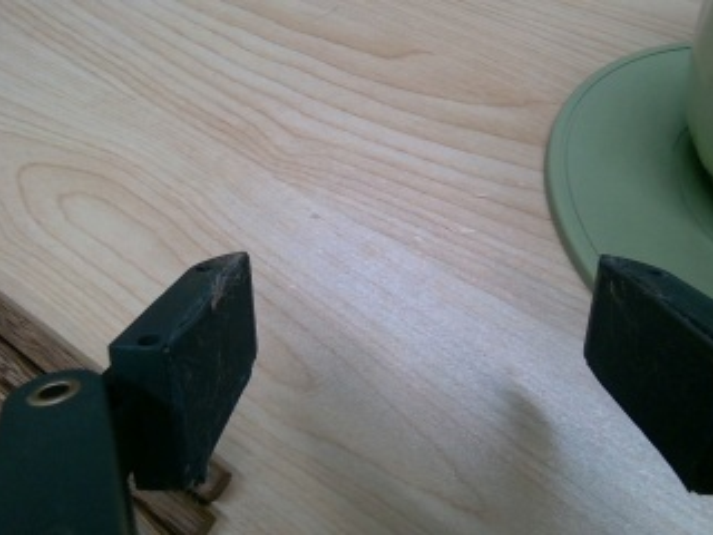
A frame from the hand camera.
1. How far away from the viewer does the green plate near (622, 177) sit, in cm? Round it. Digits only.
15
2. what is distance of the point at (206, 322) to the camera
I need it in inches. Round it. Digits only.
3
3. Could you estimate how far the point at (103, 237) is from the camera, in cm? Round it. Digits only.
15
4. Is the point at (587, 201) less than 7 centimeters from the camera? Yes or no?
No
